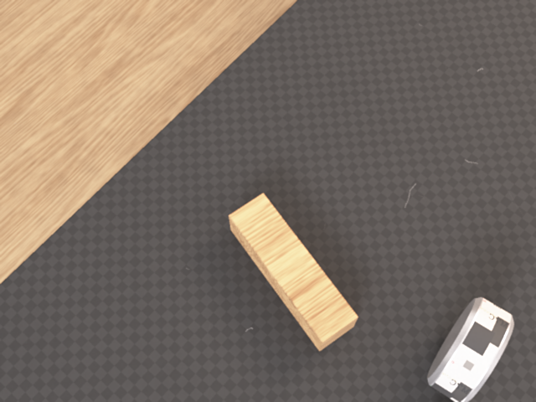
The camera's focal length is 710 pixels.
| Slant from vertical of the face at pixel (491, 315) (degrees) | 57 |
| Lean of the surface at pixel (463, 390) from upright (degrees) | 27 |
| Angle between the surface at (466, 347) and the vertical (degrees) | 73 |
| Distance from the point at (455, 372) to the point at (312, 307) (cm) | 12.7 |
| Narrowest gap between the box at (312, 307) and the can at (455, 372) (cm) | 7.4 |
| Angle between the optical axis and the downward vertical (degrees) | 23 |
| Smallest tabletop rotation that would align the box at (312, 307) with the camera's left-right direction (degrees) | 55 |
